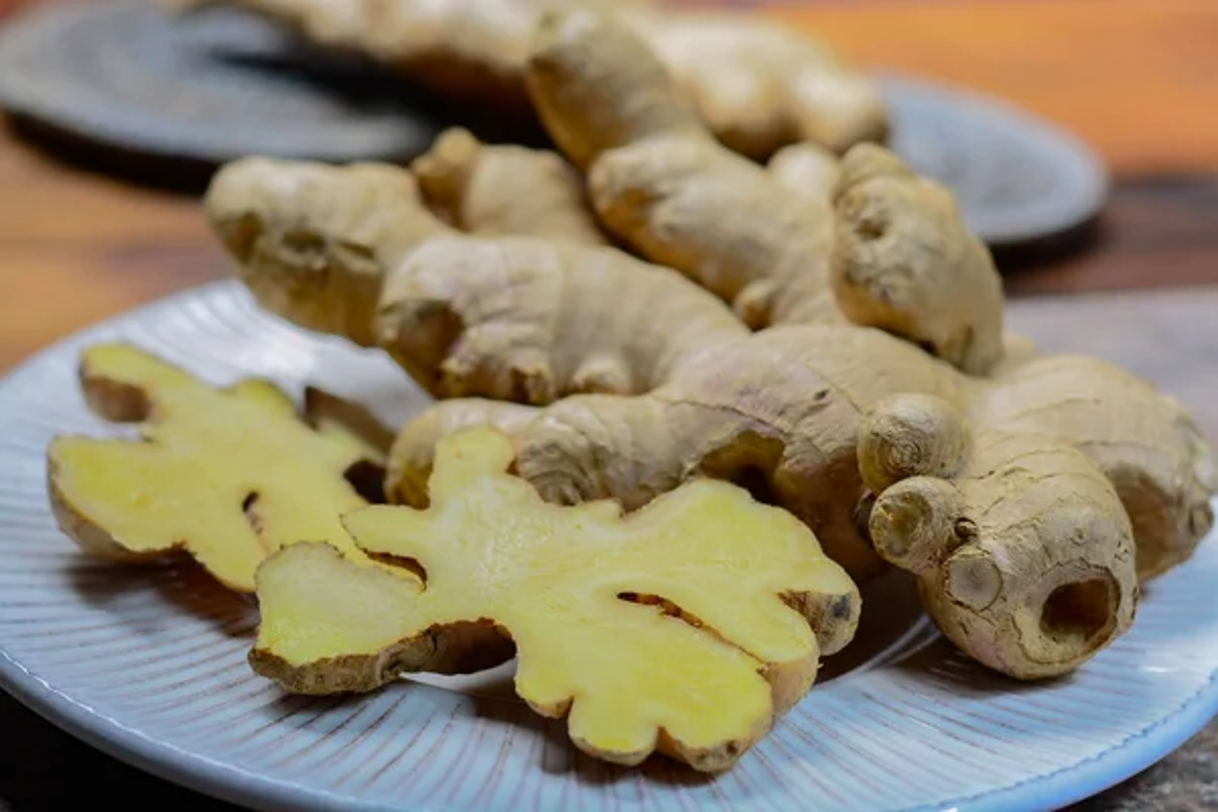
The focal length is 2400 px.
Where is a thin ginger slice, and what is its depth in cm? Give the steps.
Location: (573, 603)
Edges: (262, 579), (853, 628)
Size in pixels = √((853 − 262)² + (628 − 579)²) = 593 px
Actual size ≈ 8.6 cm
Distance from the camera = focal length × actual size / size in pixels = 2400 × 8.6 / 593 = 34.8 cm
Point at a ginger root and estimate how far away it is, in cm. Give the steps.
Location: (837, 471)
Edges: (429, 411), (1208, 514)
Size in pixels = √((1208 − 429)² + (514 − 411)²) = 786 px
Actual size ≈ 12.4 cm
Distance from the camera = focal length × actual size / size in pixels = 2400 × 12.4 / 786 = 37.9 cm
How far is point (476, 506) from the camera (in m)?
0.364
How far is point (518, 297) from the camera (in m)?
0.404
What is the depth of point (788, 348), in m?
0.382
